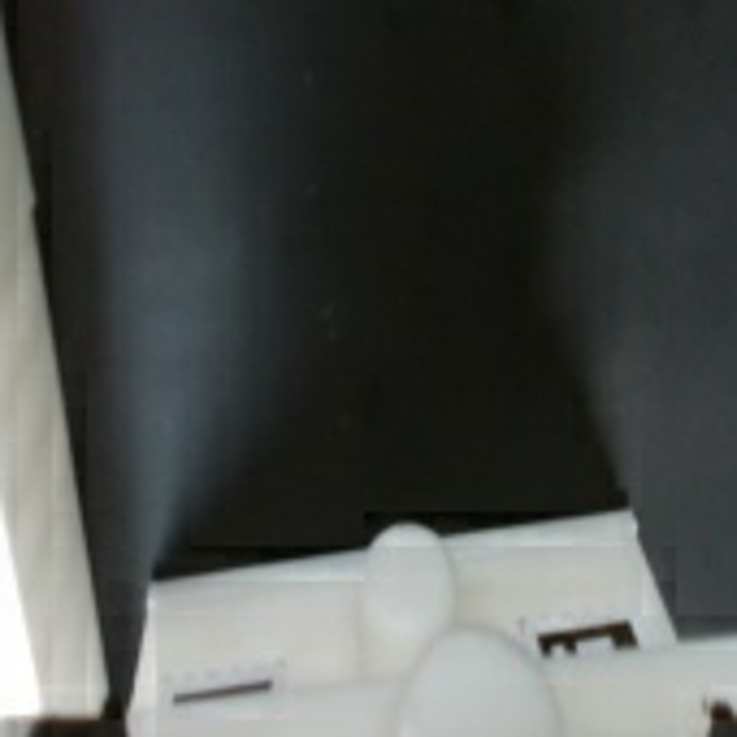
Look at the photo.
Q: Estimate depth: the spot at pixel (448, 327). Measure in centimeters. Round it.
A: 15
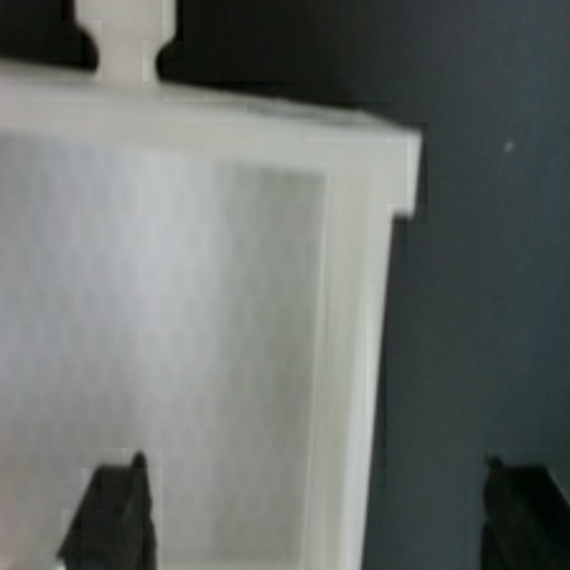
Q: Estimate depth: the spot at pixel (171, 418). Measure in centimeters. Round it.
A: 12
